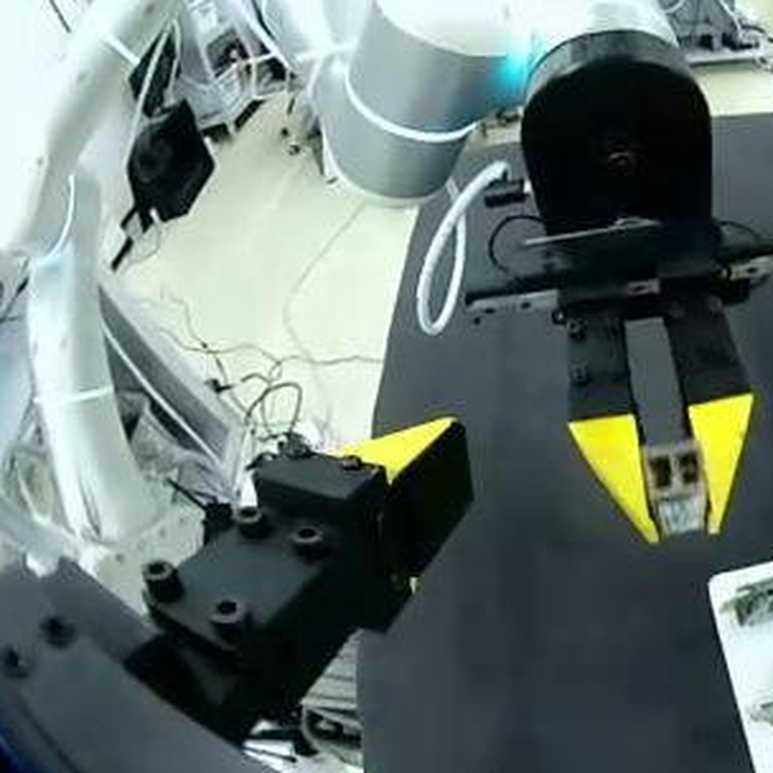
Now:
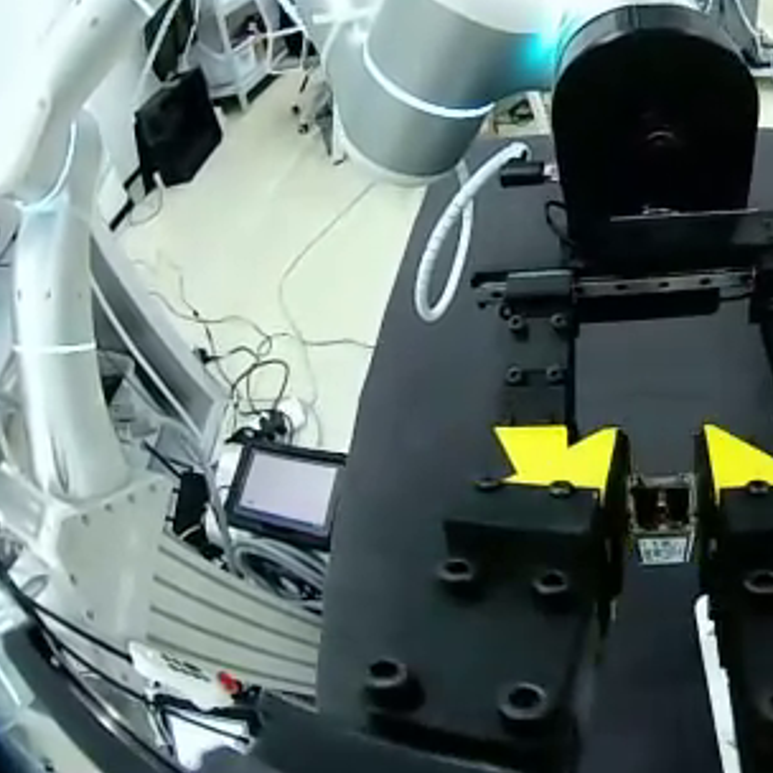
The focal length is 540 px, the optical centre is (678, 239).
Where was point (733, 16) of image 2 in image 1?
[710, 0]
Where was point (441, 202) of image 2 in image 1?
[433, 221]
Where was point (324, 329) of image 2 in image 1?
[332, 348]
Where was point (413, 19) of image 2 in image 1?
[389, 52]
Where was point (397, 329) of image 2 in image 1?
[403, 344]
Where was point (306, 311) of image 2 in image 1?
[313, 332]
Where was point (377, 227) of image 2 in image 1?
[375, 244]
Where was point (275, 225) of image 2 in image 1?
[275, 249]
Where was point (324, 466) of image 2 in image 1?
hidden
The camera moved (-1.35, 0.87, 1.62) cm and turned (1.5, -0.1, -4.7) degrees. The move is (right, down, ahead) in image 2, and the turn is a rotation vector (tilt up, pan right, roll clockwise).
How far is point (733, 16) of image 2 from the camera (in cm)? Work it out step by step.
Same point in image 1: (710, 0)
Lens distortion: too large to triangulate
Depth by eye ≈ 242.1 cm
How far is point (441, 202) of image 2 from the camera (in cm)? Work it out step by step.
Same point in image 1: (433, 221)
Lens distortion: too large to triangulate
Depth by eye ≈ 64.3 cm
